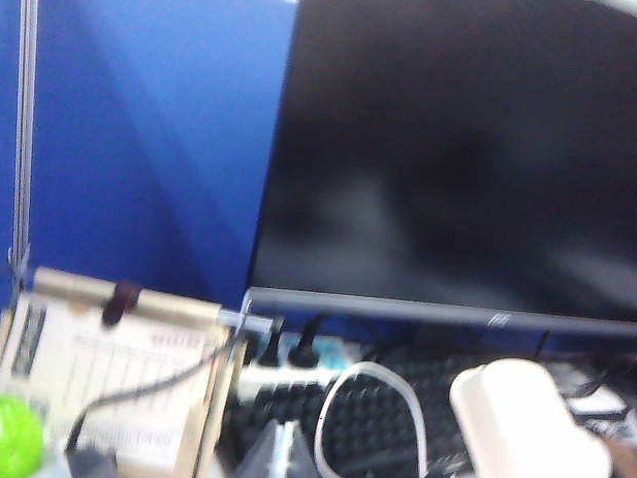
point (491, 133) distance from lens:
47.6 centimetres
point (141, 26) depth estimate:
49.8 centimetres
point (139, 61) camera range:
50.8 centimetres
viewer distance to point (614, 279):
59.2 centimetres
